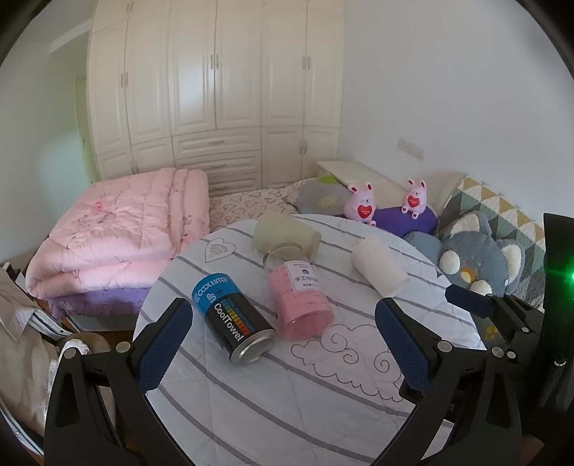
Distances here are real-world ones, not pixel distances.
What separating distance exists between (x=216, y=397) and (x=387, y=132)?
5.717 feet

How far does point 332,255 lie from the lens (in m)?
0.405

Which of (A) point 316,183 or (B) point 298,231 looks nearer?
(B) point 298,231

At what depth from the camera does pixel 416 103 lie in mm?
1035

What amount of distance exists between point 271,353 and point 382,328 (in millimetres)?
192

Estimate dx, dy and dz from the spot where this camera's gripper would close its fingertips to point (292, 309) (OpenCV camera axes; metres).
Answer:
(0.012, 0.049, 0.113)

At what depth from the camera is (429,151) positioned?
1.059m

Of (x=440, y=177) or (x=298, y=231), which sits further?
(x=440, y=177)

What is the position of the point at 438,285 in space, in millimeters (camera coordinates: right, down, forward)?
(294, 92, 334)

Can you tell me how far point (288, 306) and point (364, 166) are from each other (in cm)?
177.0

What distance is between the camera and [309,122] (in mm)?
1861

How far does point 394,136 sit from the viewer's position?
52.14 inches

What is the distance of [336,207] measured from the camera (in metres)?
1.161

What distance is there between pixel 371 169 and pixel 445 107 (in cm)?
86.5

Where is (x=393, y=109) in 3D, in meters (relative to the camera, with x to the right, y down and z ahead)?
(0.798, -0.907, 1.246)

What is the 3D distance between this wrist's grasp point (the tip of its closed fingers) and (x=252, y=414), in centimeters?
16.7

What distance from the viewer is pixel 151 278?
70.6cm

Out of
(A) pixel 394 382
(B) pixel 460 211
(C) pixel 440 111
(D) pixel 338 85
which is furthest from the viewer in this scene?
(D) pixel 338 85

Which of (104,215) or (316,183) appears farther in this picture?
(316,183)

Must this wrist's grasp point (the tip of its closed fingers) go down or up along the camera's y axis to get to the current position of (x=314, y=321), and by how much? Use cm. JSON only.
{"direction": "down", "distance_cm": 6.5}

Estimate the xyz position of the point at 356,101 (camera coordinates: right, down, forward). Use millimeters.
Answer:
(658, -1185, 1612)

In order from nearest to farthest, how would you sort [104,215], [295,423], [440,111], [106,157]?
[295,423]
[104,215]
[440,111]
[106,157]

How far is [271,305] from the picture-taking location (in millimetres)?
310

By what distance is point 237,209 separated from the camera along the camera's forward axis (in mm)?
1403

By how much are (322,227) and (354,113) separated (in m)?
1.705

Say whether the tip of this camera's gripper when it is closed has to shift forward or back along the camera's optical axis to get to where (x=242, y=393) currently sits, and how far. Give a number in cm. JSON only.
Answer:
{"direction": "forward", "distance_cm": 6.9}

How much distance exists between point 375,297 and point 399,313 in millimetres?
261
